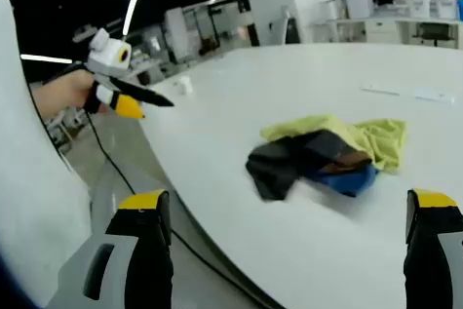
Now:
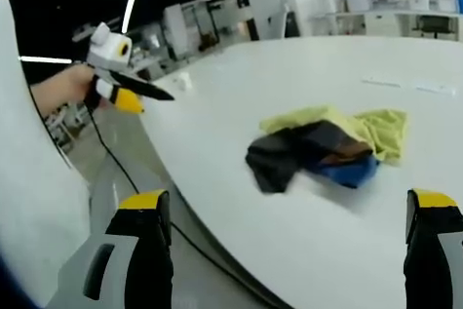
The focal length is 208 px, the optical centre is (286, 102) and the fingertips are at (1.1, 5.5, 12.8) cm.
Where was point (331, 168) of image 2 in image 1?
[331, 177]
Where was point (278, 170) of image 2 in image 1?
[278, 177]
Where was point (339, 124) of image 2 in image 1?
[339, 133]
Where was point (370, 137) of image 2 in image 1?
[370, 147]
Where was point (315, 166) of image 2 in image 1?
[315, 174]
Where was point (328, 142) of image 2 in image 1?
[328, 151]
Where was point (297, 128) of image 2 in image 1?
[298, 136]
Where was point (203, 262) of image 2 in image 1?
[203, 268]
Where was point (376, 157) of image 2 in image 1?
[375, 166]
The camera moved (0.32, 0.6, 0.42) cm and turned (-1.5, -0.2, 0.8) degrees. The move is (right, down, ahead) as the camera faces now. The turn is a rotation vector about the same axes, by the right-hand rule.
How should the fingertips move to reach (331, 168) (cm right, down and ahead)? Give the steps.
Match in image 1: (331, 177)
Lens distortion: small
With the camera's turn undone = (331, 177) rotated by (1.5, 0.2, -0.8) degrees = (332, 170)
Shift in y = 170 - 168 = 2 px, too small to triangulate
Depth ≈ 29.8 cm
Right of the camera ≈ 6.9 cm
Down from the camera ≈ 10.0 cm
From the fingertips = (right, down, depth) - fingertips = (6.9, 10.0, 29.8) - (1.1, 5.5, 12.8) = (5.8, 4.5, 17.0) cm
Between the fingers? no
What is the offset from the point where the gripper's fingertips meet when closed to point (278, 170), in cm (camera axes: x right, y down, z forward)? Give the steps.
Match in image 1: (278, 177)
Lens distortion: small
With the camera's turn undone = (278, 177) rotated by (1.5, 0.2, -0.8) degrees = (280, 171)
Shift in x = 280 - 278 = 2 px, too small to triangulate
Depth ≈ 33.9 cm
Right of the camera ≈ -1.4 cm
Down from the camera ≈ 11.5 cm
From the fingertips = (right, down, depth) - fingertips = (-1.4, 11.5, 33.9) - (1.1, 5.5, 12.8) = (-2.5, 6.0, 21.1) cm
Between the fingers? no
